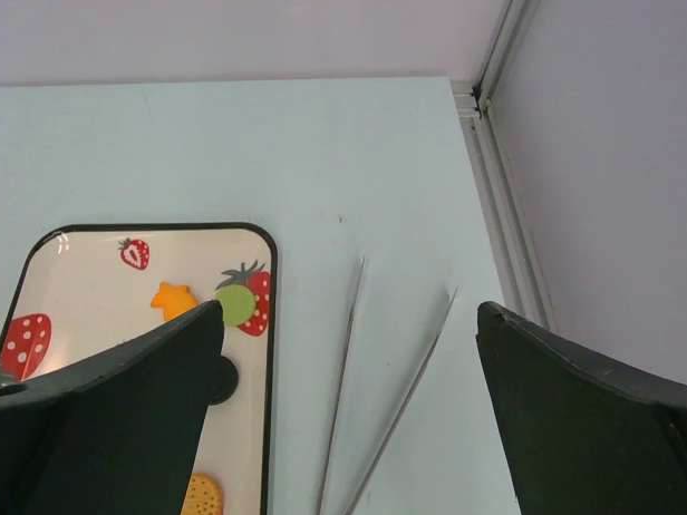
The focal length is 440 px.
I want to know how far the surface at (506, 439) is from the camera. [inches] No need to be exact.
Looks like 5 in.
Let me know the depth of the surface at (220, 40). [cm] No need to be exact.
Approximately 55 cm.
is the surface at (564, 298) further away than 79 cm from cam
No.
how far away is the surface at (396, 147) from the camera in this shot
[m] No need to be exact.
0.56 m, roughly.
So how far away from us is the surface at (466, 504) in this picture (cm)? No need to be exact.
Approximately 38 cm.
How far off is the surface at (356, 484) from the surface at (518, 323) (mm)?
Looks like 327 mm.
